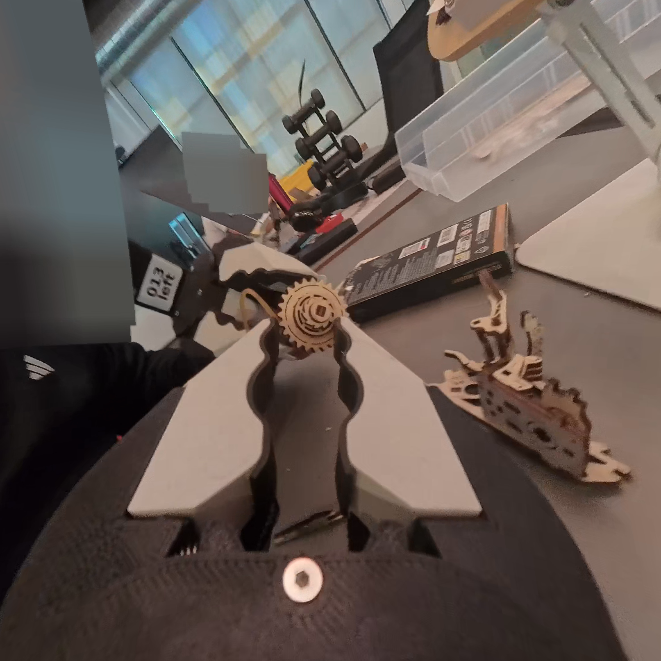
Could you figure out which of the surface at (286, 54) and the wooden gear at (313, 312) is farther away?
(A) the wooden gear at (313, 312)
(B) the surface at (286, 54)
Answer: B
Which one is more distant from the lens: the surface at (652, 119) or the surface at (276, 551)?
(A) the surface at (276, 551)
(B) the surface at (652, 119)
Answer: B
Depth estimate for the surface at (364, 102), please.
(A) 2.290 m
(B) 4.685 m
Answer: B
What's the distance from my viewpoint to the surface at (230, 321)?
(A) 0.210 m
(B) 0.118 m
(C) 0.375 m
Answer: A
Is the surface at (445, 253) nearer to the point the photo was taken from than the surface at (657, 104)?
(A) No
(B) Yes
Answer: A
Taking depth into account, what's the distance between the wooden gear at (313, 312) and the surface at (364, 102)?
(A) 5.463 m
(B) 9.769 m
Answer: A
